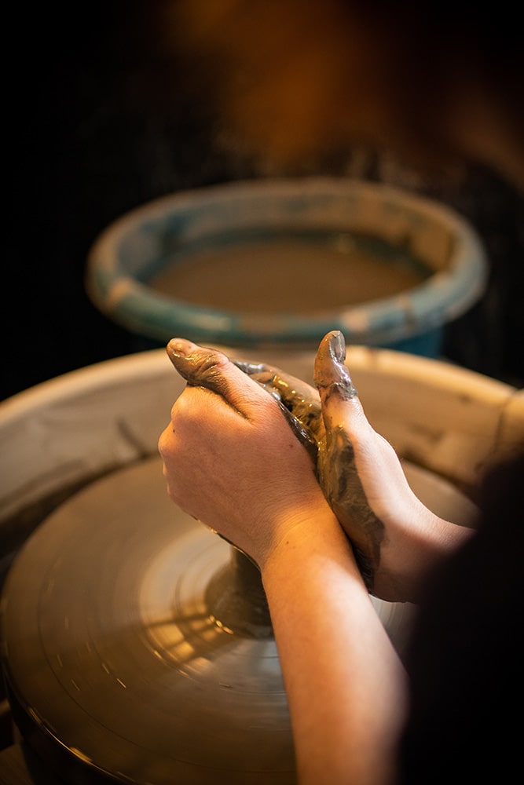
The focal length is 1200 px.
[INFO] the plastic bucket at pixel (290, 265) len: 12in
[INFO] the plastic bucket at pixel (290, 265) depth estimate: 37in
